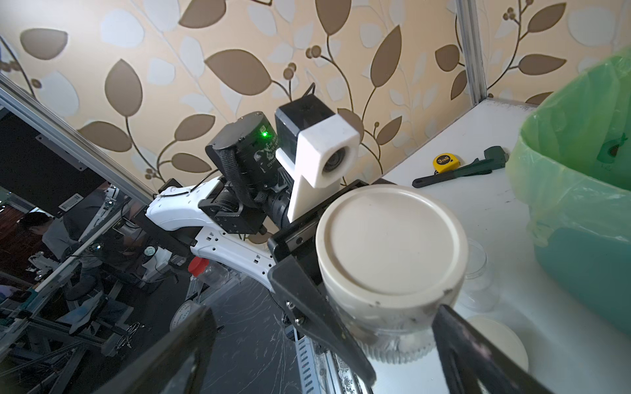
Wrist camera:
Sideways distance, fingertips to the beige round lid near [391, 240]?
Roughly 3.9 cm right.
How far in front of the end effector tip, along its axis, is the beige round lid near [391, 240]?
Approximately 3.9 cm.
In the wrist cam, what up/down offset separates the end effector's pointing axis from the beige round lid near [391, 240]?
Nudge it 0.9 cm up.
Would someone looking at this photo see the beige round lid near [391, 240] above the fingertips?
Yes.
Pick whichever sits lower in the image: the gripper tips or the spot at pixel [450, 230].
The gripper tips are lower in the image.
